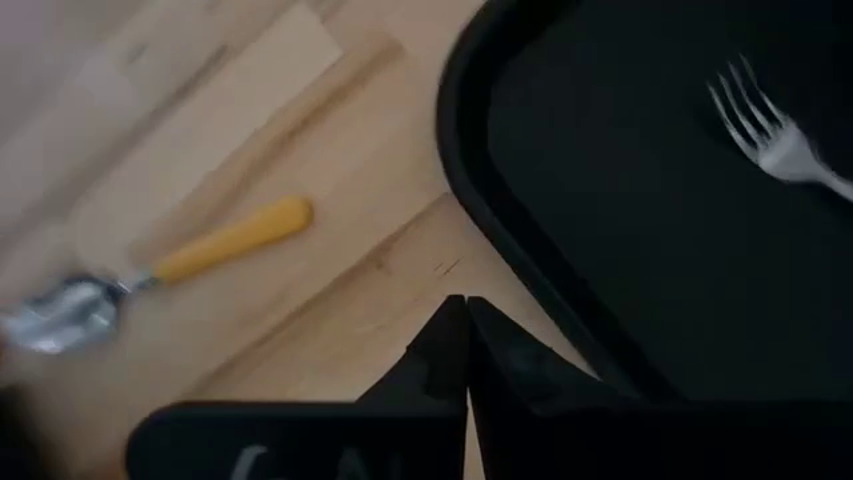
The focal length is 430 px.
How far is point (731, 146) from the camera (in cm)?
19.1
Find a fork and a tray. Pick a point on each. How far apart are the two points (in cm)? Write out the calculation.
Fork: at (771, 140), depth ≈ 18.6 cm
Tray: at (680, 258), depth ≈ 19.6 cm
Difference across the image ≈ 6.2 cm
Depth difference = 19.6 - 18.6 = 1.0 cm
Distance = sqrt(difference across the image^2 + depth difference^2) = sqrt(6.2^2 + 1.0^2) = 6.3 cm
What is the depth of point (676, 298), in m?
0.196
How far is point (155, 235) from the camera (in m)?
0.248
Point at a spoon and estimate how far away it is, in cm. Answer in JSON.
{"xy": [67, 319], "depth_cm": 24.6}
